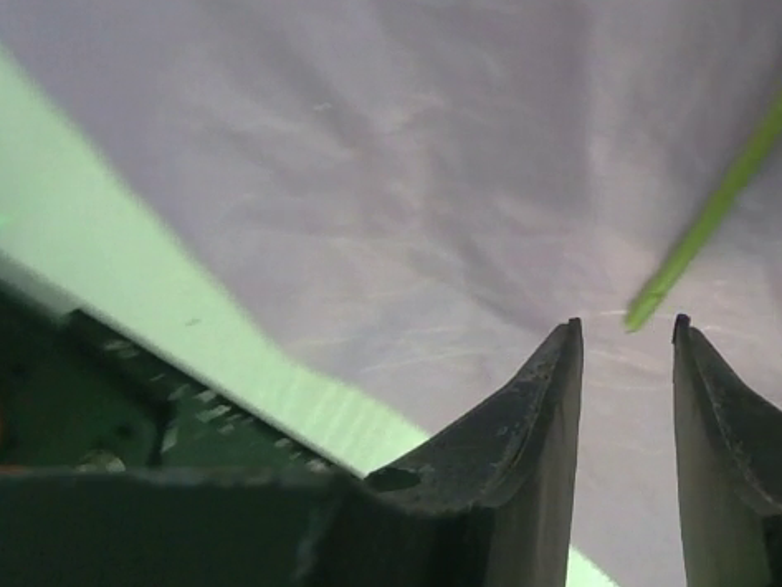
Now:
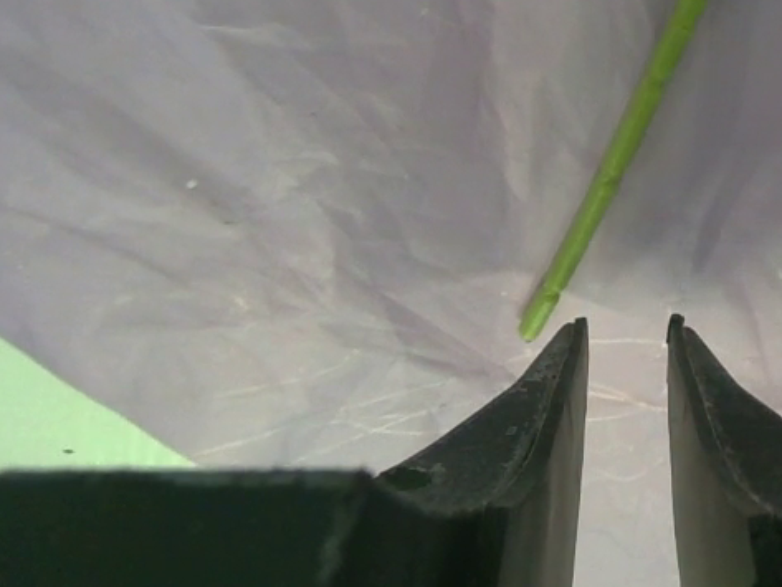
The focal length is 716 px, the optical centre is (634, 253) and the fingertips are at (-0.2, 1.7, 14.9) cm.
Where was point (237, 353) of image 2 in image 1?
[332, 260]
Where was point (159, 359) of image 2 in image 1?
[269, 253]
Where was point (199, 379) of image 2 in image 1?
[298, 277]
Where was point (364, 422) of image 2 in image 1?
[425, 348]
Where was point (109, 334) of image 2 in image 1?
[234, 223]
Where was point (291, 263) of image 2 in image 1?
[391, 189]
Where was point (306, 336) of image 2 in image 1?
[391, 257]
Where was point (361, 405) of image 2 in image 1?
[426, 332]
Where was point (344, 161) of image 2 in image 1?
[451, 106]
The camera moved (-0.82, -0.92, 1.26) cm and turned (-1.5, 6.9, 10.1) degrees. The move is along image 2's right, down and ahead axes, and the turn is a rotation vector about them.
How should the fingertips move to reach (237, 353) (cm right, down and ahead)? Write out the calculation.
Same point in image 1: (332, 260)
Lens distortion: small
Without the rotation = (332, 260) rotated by (1.5, -6.9, -10.1) degrees = (230, 305)
Disparity in y = 305 - 353 = -48 px
Pixels from centre = 305 - 253 = 52 px
Depth = (focal length * move down - pixels from centre * move ahead) / disparity = (716 * (-0.92) - 52 * 1.26) / (-48) = (-658.72 - 65.52) / (-48) = -724.24 / (-48) = 15.1 cm
Right of the camera = (x - centre x) * depth / focal length = (237 - 634) * 15.1 / 716 = -8.4 cm
Down from the camera = (y - centre y) * depth / focal length = (353 - 253) * 15.1 / 716 = 2.1 cm
Offset = (right, down, depth) - fingertips = (-8.4, 2.1, 15.1) - (-0.2, 1.7, 14.9) = (-8.2, 0.4, 0.2) cm
Between the fingers? no
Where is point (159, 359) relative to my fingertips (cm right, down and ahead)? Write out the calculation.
Same point in image 1: (269, 253)
Lens distortion: small
Without the rotation = (269, 253) rotated by (1.5, -6.9, -10.1) degrees = (158, 310)
Disparity in y = 310 - 359 = -49 px
Pixels from centre = 310 - 253 = 57 px
Depth = (focal length * move down - pixels from centre * move ahead) / disparity = (716 * (-0.92) - 57 * 1.26) / (-49) = (-658.72 - 71.82) / (-49) = -730.54 / (-49) = 14.9 cm
Right of the camera = (x - centre x) * depth / focal length = (159 - 634) * 14.9 / 716 = -9.9 cm
Down from the camera = (y - centre y) * depth / focal length = (359 - 253) * 14.9 / 716 = 2.2 cm
Offset = (right, down, depth) - fingertips = (-9.9, 2.2, 14.9) - (-0.2, 1.7, 14.9) = (-9.7, 0.5, 0.0) cm
Between the fingers? no
